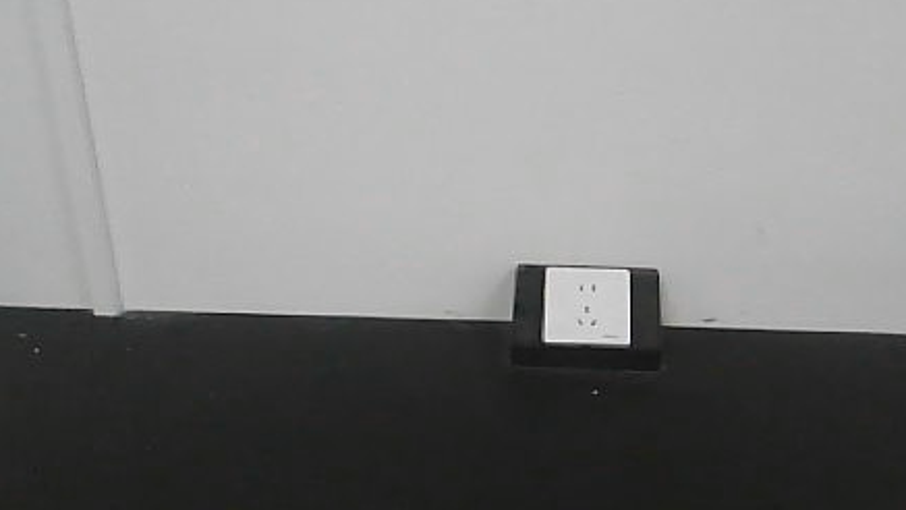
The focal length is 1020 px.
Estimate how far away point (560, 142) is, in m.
1.000
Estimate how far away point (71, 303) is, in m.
1.113
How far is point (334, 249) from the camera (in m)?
1.057
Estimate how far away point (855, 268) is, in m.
1.035
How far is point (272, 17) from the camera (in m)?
0.959
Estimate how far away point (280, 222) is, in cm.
104.9
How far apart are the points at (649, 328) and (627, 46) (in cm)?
27.1
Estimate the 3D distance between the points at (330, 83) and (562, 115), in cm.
22.6
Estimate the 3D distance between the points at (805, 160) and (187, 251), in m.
0.638
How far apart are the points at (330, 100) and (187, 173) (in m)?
0.172
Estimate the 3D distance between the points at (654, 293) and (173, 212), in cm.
50.1
